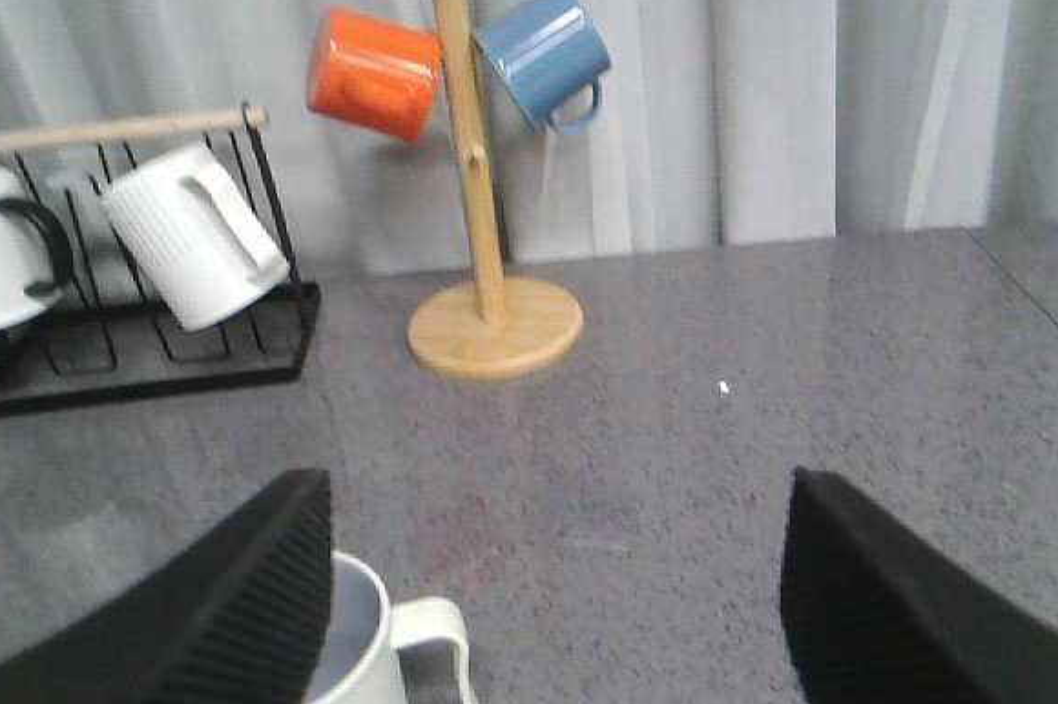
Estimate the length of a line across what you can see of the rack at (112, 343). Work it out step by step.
Actual size ≈ 19.2 cm
Edges: (122, 121), (155, 396)
Apparent size = sqrt((155 - 122)^2 + (396 - 121)^2) = 277 px
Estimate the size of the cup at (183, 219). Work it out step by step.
Actual size ≈ 11.0 cm
Edges: (145, 162), (243, 308)
Apparent size = sqrt((243 - 145)^2 + (308 - 162)^2) = 176 px
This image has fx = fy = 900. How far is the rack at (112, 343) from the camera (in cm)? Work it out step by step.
Distance = focal length * actual size / apparent size = 900 * 19.2 / 277 = 62.4 cm
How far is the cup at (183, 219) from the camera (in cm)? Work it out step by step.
Distance = focal length * actual size / apparent size = 900 * 11.0 / 176 = 56.2 cm
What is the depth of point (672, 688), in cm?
40.2
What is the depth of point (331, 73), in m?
0.561
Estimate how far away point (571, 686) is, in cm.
40.9
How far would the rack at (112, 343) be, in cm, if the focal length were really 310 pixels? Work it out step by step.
Distance = focal length * actual size / apparent size = 310 * 19.2 / 277 = 21.5 cm
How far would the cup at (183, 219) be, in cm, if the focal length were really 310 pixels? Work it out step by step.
Distance = focal length * actual size / apparent size = 310 * 11.0 / 176 = 19.4 cm
